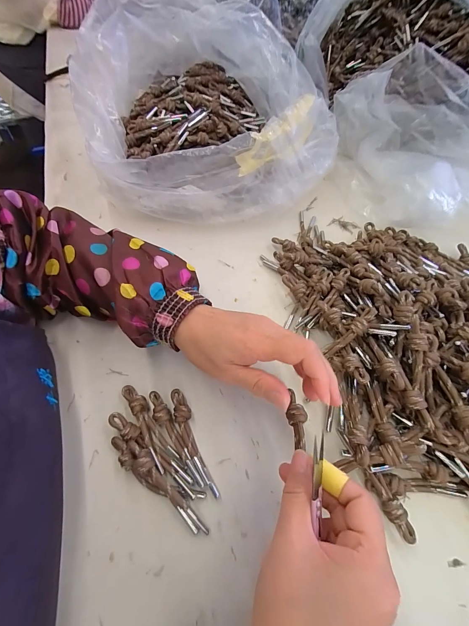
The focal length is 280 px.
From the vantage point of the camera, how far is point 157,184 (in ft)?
1.233

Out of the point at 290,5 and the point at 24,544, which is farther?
the point at 290,5

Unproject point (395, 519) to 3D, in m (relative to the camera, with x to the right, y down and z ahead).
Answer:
(0.122, 0.156, 0.228)

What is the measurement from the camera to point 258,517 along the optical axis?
23.4 cm

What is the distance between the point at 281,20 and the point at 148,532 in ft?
2.516

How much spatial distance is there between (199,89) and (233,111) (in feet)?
0.250

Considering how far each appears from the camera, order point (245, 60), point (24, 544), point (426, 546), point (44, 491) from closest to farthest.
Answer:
1. point (24, 544)
2. point (44, 491)
3. point (426, 546)
4. point (245, 60)

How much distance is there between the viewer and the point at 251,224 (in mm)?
398

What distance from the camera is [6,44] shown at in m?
1.077

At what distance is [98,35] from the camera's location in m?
0.387

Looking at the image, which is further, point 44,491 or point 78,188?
point 78,188

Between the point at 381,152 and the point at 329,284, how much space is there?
0.285m

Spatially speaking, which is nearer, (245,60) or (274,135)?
(274,135)

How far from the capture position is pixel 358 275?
1.073 feet

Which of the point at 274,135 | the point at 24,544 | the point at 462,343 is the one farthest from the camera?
the point at 274,135

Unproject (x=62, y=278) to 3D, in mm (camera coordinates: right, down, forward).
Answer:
(-173, -35, 273)

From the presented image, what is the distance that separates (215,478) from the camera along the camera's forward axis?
249mm

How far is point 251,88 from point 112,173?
0.296 metres

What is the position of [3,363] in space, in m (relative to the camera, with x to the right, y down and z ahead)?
(-0.175, 0.038, 0.207)

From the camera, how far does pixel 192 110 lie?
16.80 inches

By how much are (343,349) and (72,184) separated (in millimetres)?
507

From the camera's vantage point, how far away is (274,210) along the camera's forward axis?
39.6 centimetres

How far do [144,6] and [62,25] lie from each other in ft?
3.328
